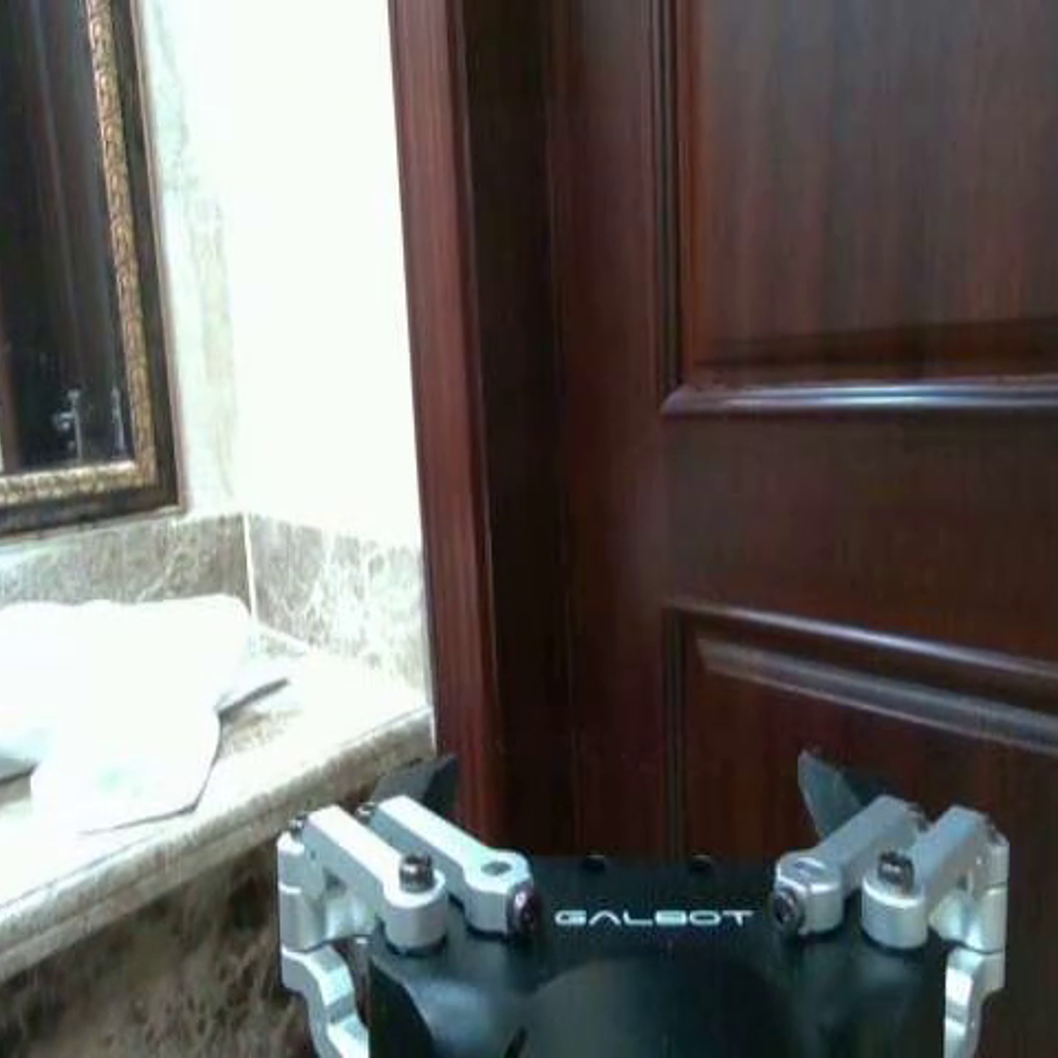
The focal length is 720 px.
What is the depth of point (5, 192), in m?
0.748
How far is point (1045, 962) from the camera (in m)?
0.494
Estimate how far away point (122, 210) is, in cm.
79.1
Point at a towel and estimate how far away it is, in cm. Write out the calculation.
Pixel: (69, 704)
Edge pixels: (88, 602), (96, 831)
Apparent size = √((96 - 88)² + (831 - 602)²) = 229 px
Real size ≈ 18.9 cm
Depth = focal length × real size / apparent size = 720 × 18.9 / 229 = 59.4 cm
